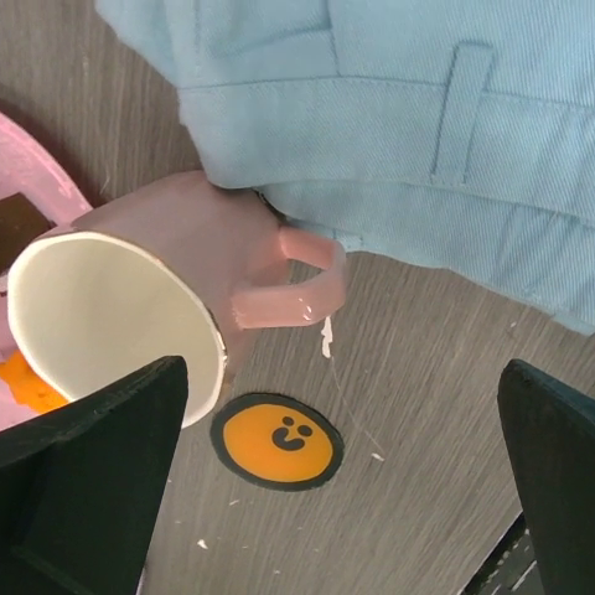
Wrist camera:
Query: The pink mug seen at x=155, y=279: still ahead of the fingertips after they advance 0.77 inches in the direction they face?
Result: yep
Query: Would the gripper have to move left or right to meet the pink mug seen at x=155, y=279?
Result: left
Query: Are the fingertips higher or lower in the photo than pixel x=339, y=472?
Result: higher
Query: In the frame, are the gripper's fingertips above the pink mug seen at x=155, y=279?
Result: nope
